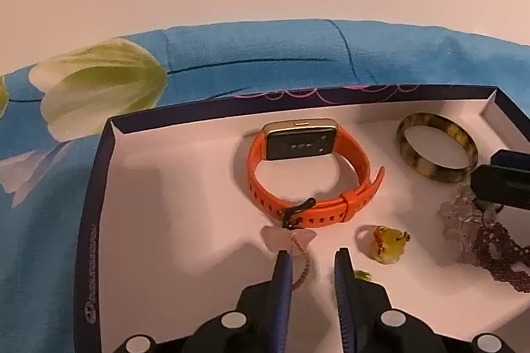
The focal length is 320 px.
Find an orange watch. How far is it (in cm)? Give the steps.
Pixel: (304, 138)
Opposite edges: (262, 129), (352, 217)
Size in the image = √((352 − 262)² + (217 − 129)²) = 126 px
Physical size ≈ 6.7 cm
Distance = focal length × physical size / size in the image = 320 × 6.7 / 126 = 17.0 cm
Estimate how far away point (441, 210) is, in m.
0.170
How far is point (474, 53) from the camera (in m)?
0.284
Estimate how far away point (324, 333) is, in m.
0.124
